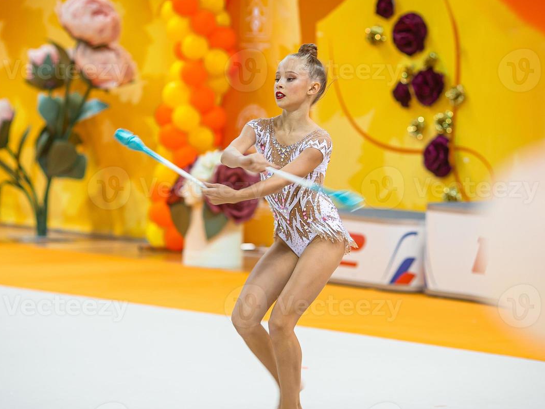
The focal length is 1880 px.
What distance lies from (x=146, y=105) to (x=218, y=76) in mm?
1958

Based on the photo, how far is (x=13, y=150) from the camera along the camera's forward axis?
1822 centimetres

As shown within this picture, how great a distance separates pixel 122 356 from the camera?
8073 millimetres

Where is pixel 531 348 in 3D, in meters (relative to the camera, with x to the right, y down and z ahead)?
(1.26, 0.70, 9.14)

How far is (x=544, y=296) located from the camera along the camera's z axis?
10532 millimetres

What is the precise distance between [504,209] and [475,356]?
8.73ft

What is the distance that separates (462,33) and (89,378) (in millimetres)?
6198

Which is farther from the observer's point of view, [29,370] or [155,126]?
[155,126]

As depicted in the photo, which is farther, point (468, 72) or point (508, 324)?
point (468, 72)

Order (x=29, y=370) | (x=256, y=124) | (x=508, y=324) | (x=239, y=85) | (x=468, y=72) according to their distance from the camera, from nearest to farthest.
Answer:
(x=256, y=124) < (x=29, y=370) < (x=508, y=324) < (x=468, y=72) < (x=239, y=85)

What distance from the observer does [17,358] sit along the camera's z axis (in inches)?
310

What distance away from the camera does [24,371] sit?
293 inches

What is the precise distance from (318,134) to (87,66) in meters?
9.54

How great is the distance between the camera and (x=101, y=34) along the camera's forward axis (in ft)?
49.5

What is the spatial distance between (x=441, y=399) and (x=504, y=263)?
3979 mm

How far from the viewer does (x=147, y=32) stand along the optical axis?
16427mm

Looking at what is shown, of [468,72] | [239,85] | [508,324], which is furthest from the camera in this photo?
[239,85]

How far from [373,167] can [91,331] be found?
5036 mm

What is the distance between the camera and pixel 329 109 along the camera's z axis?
14248 mm

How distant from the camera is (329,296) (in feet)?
37.7

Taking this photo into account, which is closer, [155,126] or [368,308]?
[368,308]

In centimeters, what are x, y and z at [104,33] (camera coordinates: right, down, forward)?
(-134, -137, 1510)

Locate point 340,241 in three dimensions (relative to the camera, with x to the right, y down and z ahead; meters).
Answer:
(0.22, 0.12, 6.05)
